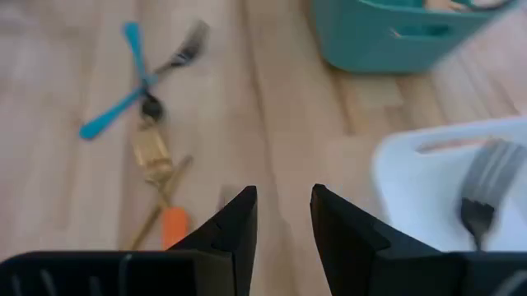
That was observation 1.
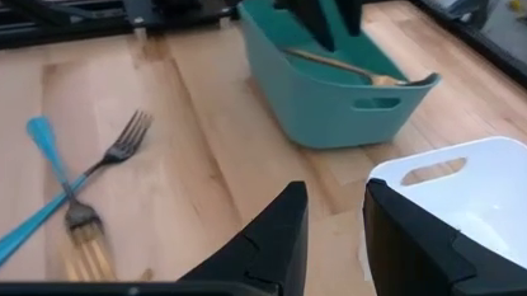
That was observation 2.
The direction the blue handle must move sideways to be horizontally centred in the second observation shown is right.
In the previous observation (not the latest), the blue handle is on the left.
